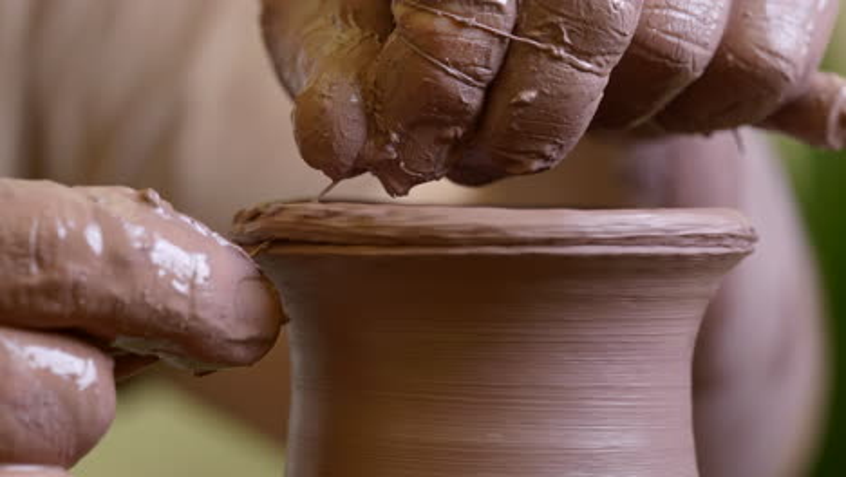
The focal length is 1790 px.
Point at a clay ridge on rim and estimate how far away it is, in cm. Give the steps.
Position in the image: (494, 228)
Edge pixels: (237, 224), (754, 232)
Size in pixels = sqrt((754 - 237)^2 + (232 - 224)^2) = 517 px
Actual size ≈ 10.5 cm
Depth = focal length * actual size / size in pixels = 1790 * 10.5 / 517 = 36.4 cm
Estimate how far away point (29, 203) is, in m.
0.320
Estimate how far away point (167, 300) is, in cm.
33.0
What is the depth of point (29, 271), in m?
0.319
